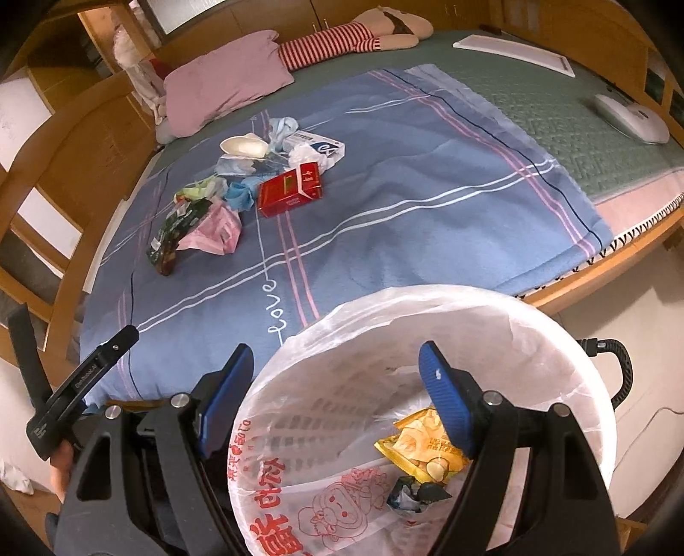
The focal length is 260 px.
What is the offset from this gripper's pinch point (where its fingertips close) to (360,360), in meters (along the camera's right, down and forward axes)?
(0.018, 0.039, 0.102)

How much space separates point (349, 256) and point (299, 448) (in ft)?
0.682

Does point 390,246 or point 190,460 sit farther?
point 390,246

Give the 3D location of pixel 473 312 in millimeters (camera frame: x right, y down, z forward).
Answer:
(87, 22, 154)

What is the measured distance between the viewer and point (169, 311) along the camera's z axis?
0.331 metres

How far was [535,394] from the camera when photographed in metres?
0.142

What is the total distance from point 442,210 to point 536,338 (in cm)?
19.3

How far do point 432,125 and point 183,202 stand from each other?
1.429 feet

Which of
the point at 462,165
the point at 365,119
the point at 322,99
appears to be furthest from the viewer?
the point at 322,99

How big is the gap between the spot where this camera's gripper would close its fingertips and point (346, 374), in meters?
0.126

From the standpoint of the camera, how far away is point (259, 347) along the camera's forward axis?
265mm

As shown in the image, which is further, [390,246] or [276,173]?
[276,173]

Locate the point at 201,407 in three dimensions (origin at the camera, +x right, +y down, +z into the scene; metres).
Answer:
(-0.044, 0.041, 0.068)

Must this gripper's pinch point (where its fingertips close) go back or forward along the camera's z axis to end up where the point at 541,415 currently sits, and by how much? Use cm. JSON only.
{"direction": "back", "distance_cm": 7.5}

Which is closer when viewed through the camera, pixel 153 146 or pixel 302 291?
pixel 302 291

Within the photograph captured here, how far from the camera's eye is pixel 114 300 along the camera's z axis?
0.398 metres

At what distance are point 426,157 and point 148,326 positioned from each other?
1.604 ft

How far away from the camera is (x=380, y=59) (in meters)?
0.669

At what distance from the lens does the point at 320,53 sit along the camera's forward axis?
30.42 inches

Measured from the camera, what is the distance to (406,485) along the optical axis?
0.225m

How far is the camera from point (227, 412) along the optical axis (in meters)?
0.077

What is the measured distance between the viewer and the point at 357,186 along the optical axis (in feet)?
1.109

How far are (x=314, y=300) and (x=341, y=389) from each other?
0.321ft

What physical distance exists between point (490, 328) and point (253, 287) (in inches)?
10.02

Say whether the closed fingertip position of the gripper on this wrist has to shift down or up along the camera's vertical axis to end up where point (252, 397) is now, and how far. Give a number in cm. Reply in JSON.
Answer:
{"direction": "down", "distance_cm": 5.7}

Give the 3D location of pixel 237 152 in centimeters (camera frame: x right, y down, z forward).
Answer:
(-17.0, -20.9, 38.2)

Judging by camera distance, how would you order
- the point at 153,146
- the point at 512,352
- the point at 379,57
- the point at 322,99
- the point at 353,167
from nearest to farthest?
the point at 512,352 → the point at 353,167 → the point at 322,99 → the point at 379,57 → the point at 153,146
